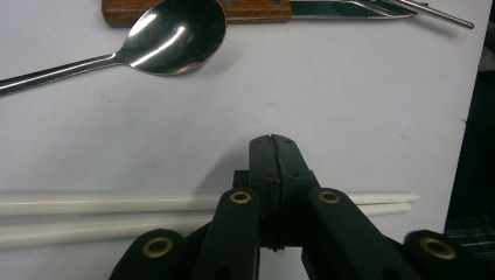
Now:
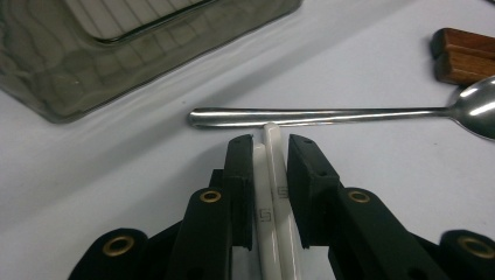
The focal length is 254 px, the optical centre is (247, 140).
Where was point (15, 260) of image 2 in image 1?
out of view
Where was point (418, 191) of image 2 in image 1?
[76, 156]
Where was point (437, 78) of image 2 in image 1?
[109, 25]
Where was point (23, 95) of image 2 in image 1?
out of view
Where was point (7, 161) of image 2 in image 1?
out of view
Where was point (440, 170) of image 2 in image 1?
[108, 124]
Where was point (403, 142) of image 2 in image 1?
[60, 107]
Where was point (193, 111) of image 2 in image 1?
out of view
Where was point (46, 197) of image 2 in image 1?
out of view
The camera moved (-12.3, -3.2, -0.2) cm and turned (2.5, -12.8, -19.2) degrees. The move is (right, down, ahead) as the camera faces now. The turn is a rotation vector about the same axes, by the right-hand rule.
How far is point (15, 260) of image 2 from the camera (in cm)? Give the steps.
In image 1: out of view, so can't triangulate
Depth by eye ≈ 9.3 cm
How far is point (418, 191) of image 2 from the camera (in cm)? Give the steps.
In image 1: (76, 156)
Lens distortion: small
Corrected for the turn = (76, 156) rotated by (-2.5, 12.8, 19.2) degrees = (150, 123)
Disparity in x = 150 - 418 = -268 px
Pixels from centre = 150 - 247 = -97 px
Depth = (focal length × move right - pixels from centre × move ahead) / disparity = (254 × (-12.3) - (-97) × (-0.2)) / (-268) = (-3124.2 - 19.4) / (-268) = -3143.6 / (-268) = 11.7 cm
